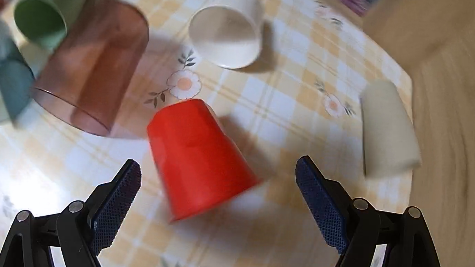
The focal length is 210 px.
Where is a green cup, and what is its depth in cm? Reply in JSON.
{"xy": [46, 21], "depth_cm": 15.7}
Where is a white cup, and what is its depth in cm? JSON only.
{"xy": [226, 29], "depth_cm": 17.5}
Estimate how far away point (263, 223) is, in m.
0.154
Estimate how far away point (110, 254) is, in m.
0.119
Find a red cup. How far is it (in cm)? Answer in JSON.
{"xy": [203, 169], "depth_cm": 11.0}
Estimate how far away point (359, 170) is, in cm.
19.2
